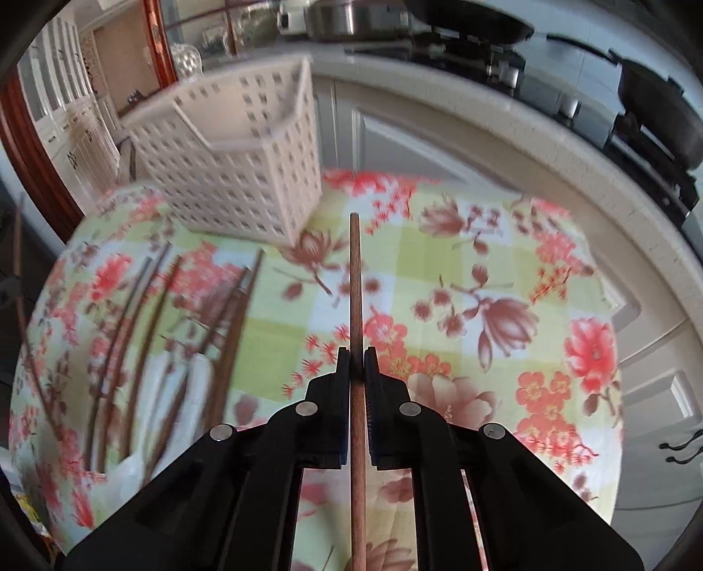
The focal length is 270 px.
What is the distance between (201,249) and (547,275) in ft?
1.118

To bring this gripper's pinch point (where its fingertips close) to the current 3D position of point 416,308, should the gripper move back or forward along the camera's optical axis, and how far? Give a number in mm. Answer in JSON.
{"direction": "forward", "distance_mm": 71}

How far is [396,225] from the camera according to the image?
9.67 inches

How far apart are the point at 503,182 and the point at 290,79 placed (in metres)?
0.304

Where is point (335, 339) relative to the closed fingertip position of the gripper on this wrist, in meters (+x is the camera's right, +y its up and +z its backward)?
(-0.014, 0.002, -0.060)

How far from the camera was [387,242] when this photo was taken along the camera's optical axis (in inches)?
9.23

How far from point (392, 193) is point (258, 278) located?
160 millimetres

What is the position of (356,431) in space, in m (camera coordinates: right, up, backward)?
(0.002, -0.068, -0.119)

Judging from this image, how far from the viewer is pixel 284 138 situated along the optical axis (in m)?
0.159

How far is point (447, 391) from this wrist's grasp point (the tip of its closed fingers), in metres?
0.079

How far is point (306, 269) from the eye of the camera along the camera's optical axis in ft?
0.726

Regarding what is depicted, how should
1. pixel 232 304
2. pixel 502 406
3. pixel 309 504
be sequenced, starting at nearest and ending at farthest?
pixel 309 504, pixel 502 406, pixel 232 304

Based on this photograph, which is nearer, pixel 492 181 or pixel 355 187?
pixel 355 187

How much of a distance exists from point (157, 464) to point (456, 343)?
0.810ft

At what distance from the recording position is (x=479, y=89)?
262mm

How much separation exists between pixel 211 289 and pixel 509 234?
28.9 cm

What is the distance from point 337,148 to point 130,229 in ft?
1.619

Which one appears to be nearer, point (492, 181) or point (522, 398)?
point (522, 398)

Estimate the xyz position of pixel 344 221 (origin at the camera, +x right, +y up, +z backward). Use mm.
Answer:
(-8, 65, -249)

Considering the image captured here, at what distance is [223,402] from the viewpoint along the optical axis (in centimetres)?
16.4

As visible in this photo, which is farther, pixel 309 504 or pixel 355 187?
pixel 355 187

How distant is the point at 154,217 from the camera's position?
275mm

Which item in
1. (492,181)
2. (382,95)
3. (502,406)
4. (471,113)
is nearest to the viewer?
(502,406)

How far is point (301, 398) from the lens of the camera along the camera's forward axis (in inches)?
6.58

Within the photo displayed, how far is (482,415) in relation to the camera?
0.155 m

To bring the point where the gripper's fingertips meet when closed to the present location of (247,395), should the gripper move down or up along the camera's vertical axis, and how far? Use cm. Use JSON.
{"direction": "down", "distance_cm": 3.6}

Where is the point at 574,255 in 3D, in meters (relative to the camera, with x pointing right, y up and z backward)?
(0.247, 0.039, -0.226)
